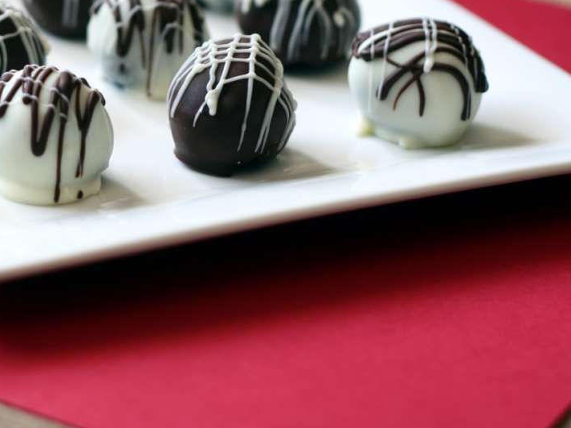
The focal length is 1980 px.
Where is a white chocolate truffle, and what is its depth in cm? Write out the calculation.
Pixel: (416, 82)
Endpoints: (351, 60), (478, 104)
Apparent span = √((478 − 351)² + (104 − 60)²) = 134 px
Physical span ≈ 3.5 cm
Distance from the camera = focal length × physical span / apparent span = 1980 × 3.5 / 134 = 51.7 cm
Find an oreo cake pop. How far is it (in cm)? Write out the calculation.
Pixel: (229, 105)
Endpoints: (207, 172), (256, 33)
Apparent span = √((256 − 207)² + (172 − 33)²) = 147 px
Physical span ≈ 3.8 cm
Distance from the camera = focal length × physical span / apparent span = 1980 × 3.8 / 147 = 51.2 cm
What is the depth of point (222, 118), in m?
0.504
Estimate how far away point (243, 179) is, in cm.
51.1
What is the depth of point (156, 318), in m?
0.465
